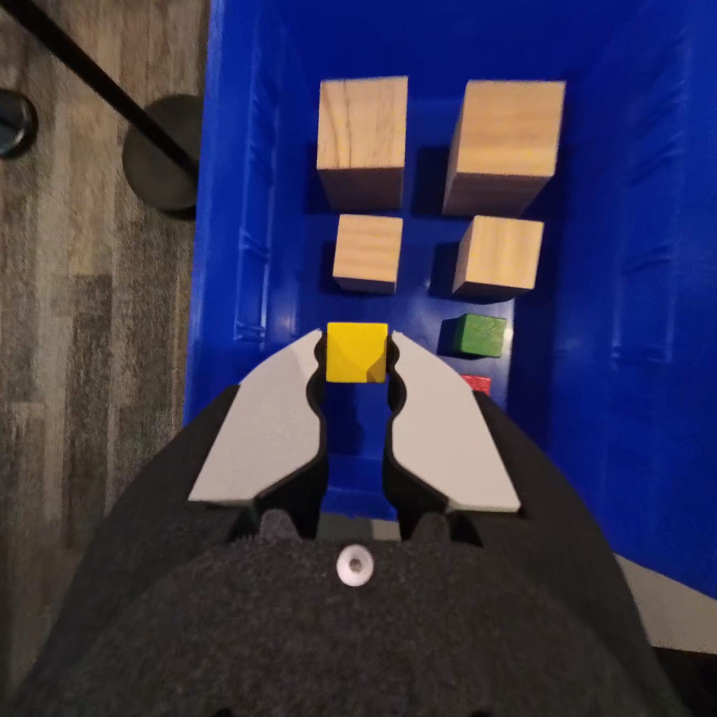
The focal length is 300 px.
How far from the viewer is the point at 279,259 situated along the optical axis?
0.630ft

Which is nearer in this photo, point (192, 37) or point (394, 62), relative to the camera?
point (394, 62)

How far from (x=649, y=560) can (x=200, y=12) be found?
5.544ft

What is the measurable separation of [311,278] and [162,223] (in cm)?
112.5

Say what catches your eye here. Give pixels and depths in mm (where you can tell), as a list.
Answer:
- small yellow cube (356, 351): 123 mm
- green cube (481, 335): 189 mm
- red cube (476, 384)
- blue bin (640, 271): 147 mm

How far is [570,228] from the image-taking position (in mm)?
199

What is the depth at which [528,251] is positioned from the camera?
173mm

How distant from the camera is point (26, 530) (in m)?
1.109

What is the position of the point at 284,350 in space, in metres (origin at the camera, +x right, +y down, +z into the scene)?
(-0.027, -0.003, 0.109)

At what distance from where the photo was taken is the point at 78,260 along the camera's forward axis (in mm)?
1084

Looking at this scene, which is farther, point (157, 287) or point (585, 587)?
point (157, 287)

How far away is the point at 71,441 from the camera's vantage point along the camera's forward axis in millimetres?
1087

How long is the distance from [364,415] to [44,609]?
1696 mm

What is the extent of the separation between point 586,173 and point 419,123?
116 mm

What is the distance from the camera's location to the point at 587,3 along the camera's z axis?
15.7 cm

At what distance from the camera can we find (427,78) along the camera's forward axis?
0.201m

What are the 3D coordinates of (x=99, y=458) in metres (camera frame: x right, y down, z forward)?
(-0.926, 0.356, 1.075)

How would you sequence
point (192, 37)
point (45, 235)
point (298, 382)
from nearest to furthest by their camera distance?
point (298, 382), point (192, 37), point (45, 235)
